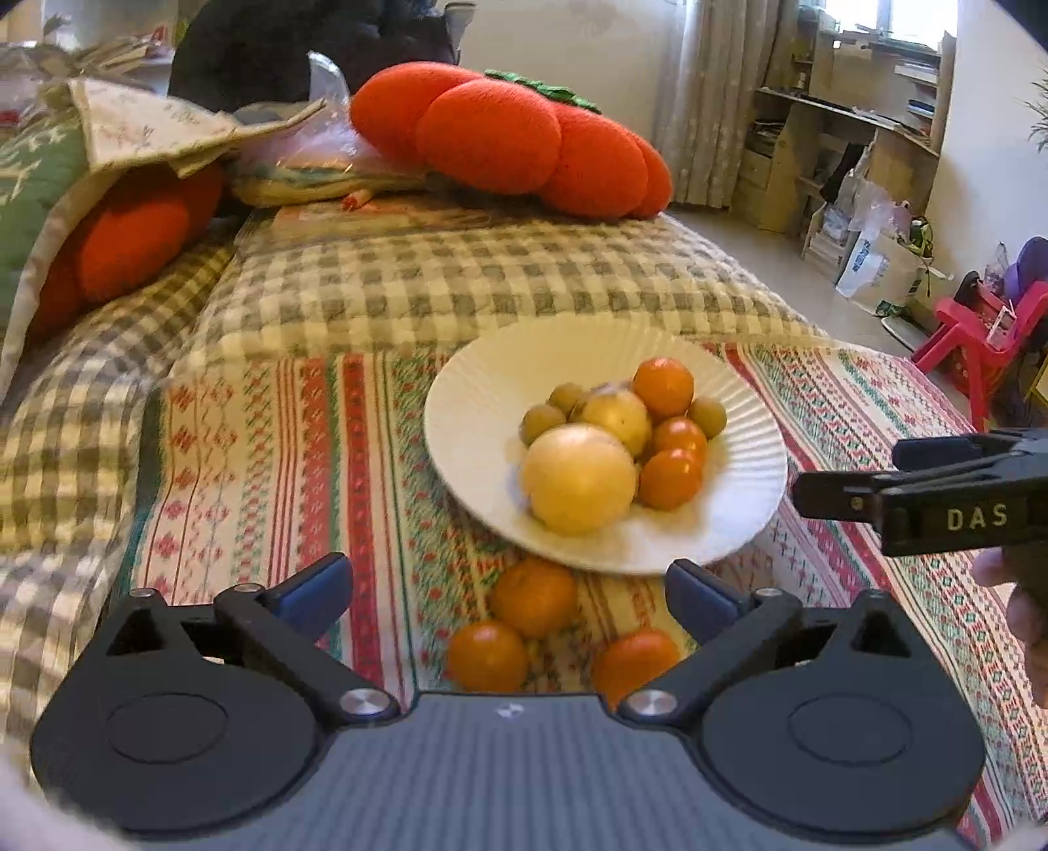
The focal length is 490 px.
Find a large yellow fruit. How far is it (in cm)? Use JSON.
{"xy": [576, 474], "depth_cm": 21.5}
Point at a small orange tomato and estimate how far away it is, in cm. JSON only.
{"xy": [671, 480], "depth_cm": 24.5}
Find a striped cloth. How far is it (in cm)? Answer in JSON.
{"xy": [270, 465], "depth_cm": 29.5}
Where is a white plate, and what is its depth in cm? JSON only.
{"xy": [478, 400], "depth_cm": 29.8}
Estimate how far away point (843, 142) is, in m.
1.47
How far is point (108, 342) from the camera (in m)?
0.28
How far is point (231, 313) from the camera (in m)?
0.31
